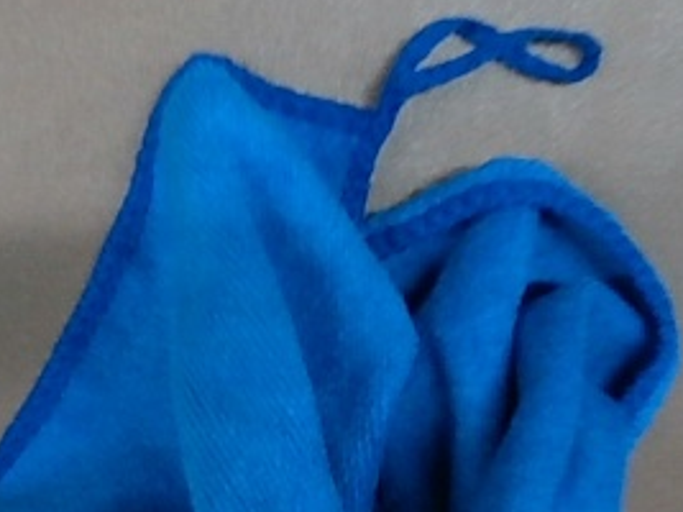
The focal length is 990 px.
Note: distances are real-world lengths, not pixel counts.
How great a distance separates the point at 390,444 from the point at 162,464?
0.148 feet

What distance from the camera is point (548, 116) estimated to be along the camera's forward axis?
19.8 centimetres

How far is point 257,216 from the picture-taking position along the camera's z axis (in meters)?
0.17

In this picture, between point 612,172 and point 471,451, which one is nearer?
point 471,451

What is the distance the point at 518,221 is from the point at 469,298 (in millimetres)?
20

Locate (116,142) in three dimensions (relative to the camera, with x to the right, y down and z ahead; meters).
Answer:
(-0.043, -0.022, 0.188)

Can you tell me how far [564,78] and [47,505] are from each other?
13.0cm

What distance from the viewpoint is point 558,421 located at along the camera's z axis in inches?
6.74

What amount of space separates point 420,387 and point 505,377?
0.02m

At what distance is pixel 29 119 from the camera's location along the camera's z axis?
186 mm

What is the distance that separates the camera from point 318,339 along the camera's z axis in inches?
6.50

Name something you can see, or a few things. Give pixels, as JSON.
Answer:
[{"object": "thin loop string", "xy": [492, 57]}]

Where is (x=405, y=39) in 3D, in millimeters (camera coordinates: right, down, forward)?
(12, -42, 193)

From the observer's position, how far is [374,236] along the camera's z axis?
189 millimetres

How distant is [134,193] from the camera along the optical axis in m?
0.19

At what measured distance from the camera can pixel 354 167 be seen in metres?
0.19
